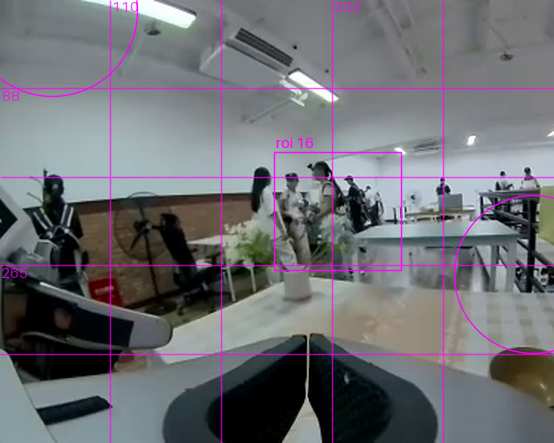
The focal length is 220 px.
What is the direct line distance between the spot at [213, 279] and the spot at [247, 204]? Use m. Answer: 1.71
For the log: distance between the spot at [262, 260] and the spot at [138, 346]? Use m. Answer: 0.55
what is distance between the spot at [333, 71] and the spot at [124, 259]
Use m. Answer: 4.15
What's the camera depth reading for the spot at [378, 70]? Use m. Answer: 3.17
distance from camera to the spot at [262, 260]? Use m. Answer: 0.68
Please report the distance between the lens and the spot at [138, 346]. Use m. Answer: 0.14
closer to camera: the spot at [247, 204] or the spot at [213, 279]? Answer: spot at [213, 279]
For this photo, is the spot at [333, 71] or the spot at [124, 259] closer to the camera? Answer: spot at [124, 259]
